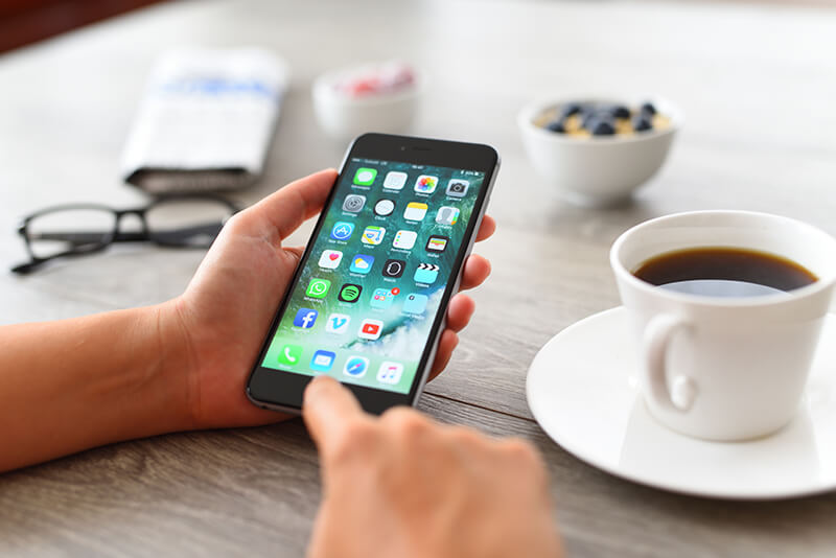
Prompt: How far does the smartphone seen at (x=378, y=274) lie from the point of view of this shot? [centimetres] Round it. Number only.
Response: 61

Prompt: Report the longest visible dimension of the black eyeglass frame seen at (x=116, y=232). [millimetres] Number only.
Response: 133

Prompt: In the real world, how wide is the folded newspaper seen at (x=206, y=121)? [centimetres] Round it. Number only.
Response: 13

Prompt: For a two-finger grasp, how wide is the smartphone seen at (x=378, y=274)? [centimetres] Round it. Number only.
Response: 7

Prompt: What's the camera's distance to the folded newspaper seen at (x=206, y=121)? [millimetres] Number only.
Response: 889

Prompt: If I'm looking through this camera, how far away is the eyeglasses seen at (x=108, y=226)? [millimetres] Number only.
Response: 816

